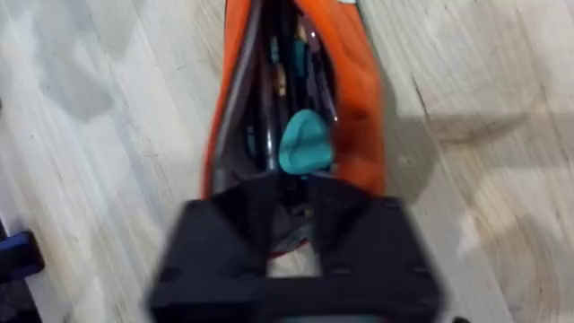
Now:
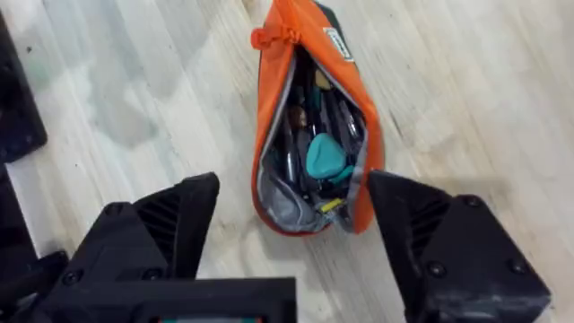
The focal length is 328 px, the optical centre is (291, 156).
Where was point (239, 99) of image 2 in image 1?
[206, 58]
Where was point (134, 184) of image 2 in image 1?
[93, 162]
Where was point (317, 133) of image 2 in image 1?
[299, 109]
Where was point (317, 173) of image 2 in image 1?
[294, 168]
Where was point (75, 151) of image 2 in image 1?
[30, 120]
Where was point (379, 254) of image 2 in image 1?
hidden
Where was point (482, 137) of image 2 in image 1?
[557, 121]
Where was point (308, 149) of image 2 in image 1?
[284, 133]
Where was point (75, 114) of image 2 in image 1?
[25, 75]
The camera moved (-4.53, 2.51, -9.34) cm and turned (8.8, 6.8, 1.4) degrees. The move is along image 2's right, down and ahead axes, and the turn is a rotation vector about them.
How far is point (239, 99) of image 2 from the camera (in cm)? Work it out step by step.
In image 1: (206, 58)
Lens distortion: small
Corrected for the turn = (206, 58) rotated by (-8.8, -6.8, -1.4) degrees = (165, 111)
Parallax in x = 165 − 239 = -74 px
Pixels from centre = 165 − 291 = -126 px
Depth = (focal length × move right − pixels from centre × move ahead) / parallax = (328 × (-4.53) − (-126) × (-9.34)) / (-74) = (-1485.84 − 1176.84) / (-74) = -2662.68 / (-74) = 36.0 cm
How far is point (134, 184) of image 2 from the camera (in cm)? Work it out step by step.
In image 1: (93, 162)
Lens distortion: small
Corrected for the turn = (93, 162) rotated by (-8.8, -6.8, -1.4) degrees = (32, 222)
Parallax in x = 32 − 134 = -102 px
Pixels from centre = 32 − 291 = -259 px
Depth = (focal length × move right − pixels from centre × move ahead) / parallax = (328 × (-4.53) − (-259) × (-9.34)) / (-102) = (-1485.84 − 2419.06) / (-102) = -3904.9 / (-102) = 38.3 cm
